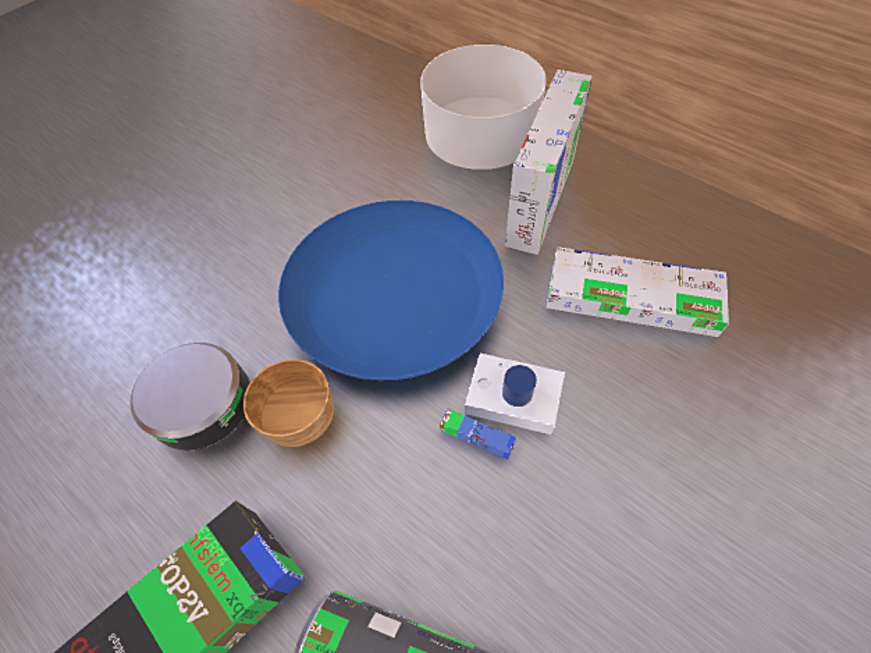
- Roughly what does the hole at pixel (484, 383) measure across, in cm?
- 1 cm.
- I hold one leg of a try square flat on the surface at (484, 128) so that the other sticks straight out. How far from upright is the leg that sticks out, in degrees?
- 89°.
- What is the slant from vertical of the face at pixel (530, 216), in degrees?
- 0°.
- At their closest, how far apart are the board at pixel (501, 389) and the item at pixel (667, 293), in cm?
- 7 cm.
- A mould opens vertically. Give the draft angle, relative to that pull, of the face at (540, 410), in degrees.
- 90°.
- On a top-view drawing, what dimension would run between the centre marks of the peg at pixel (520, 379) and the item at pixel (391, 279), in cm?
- 16 cm.
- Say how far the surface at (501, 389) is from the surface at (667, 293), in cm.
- 17 cm.
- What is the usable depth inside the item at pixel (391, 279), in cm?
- 2 cm.
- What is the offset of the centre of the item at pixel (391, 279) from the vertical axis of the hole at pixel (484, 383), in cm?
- 13 cm.
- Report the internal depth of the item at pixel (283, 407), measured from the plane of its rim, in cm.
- 3 cm.
